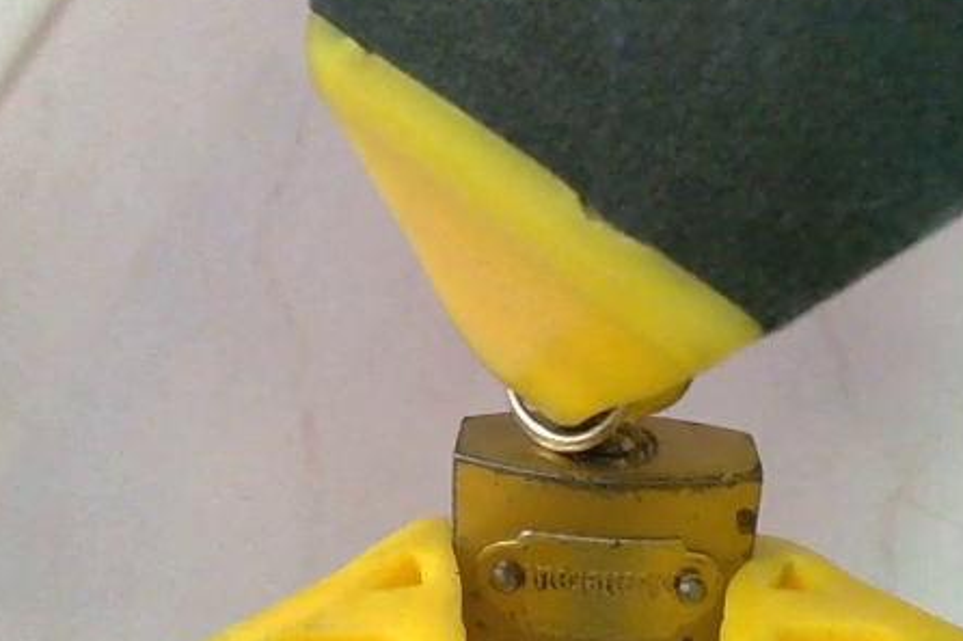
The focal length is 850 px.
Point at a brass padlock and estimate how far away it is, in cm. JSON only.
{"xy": [599, 560], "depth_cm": 7.9}
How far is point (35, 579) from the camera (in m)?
0.304
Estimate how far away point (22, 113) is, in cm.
42.8
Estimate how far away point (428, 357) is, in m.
0.266
